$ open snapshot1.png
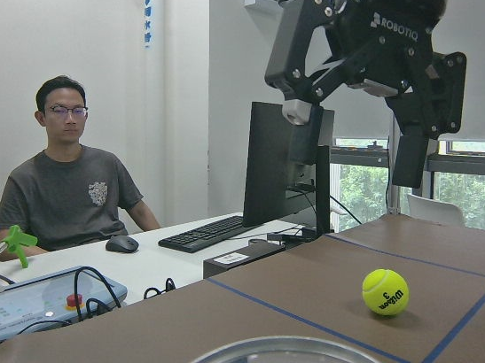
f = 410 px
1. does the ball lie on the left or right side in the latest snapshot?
right
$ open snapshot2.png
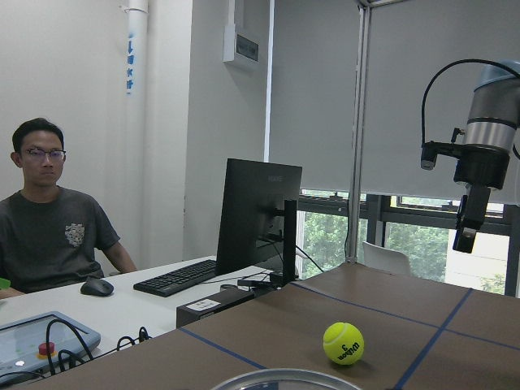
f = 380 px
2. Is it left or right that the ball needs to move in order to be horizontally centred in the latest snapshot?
left
